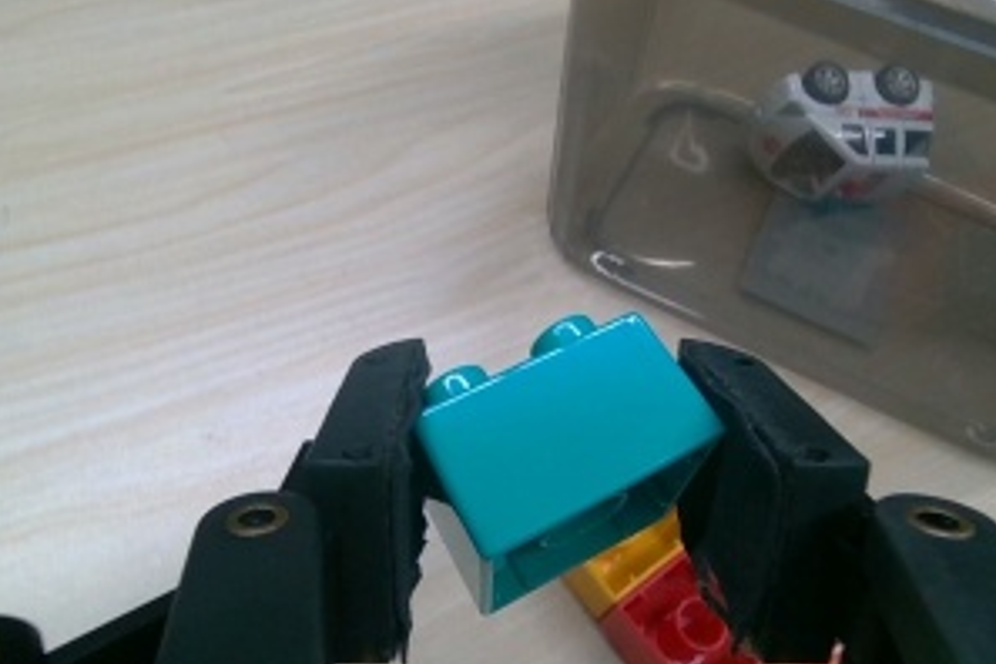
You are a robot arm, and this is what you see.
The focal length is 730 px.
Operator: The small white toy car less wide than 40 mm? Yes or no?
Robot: no
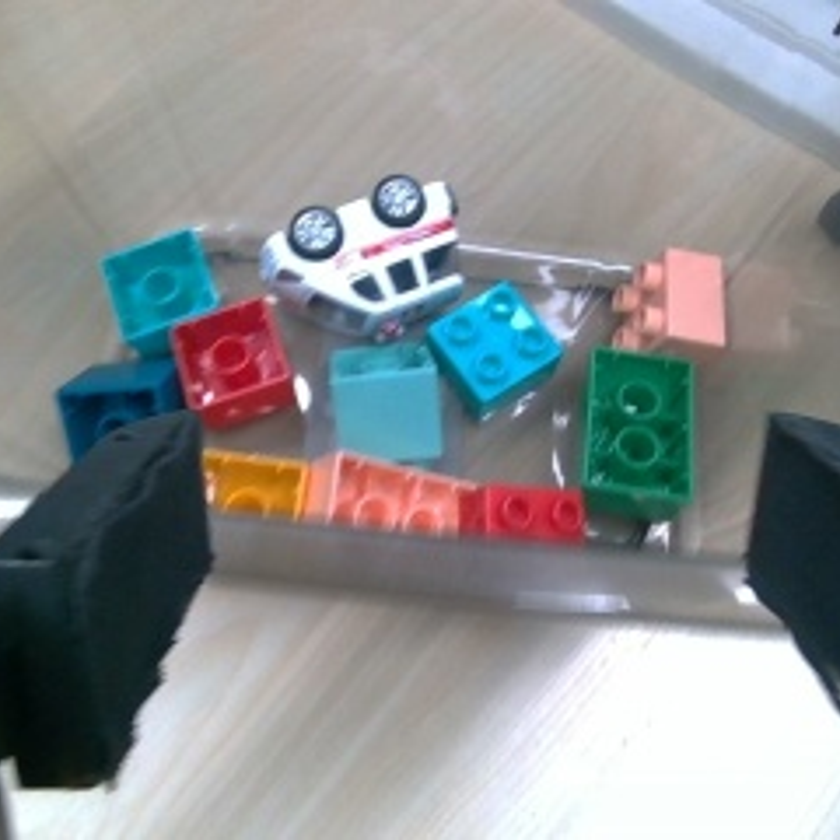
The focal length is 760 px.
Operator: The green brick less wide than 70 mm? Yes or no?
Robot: yes
